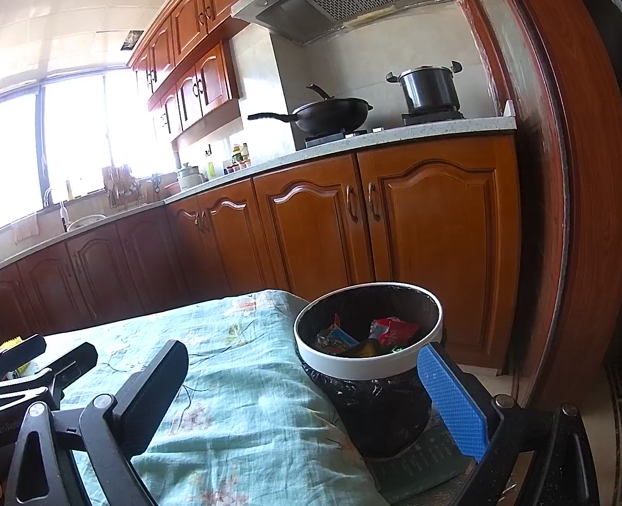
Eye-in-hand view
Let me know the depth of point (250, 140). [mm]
Its depth is about 1349mm.
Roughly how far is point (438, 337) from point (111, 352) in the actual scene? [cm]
Roughly 53.7cm.
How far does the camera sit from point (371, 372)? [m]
The depth is 0.258m.
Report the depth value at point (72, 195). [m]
It's about 1.392m away.
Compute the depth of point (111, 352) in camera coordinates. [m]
About 0.390m.
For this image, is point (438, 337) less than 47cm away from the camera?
Yes
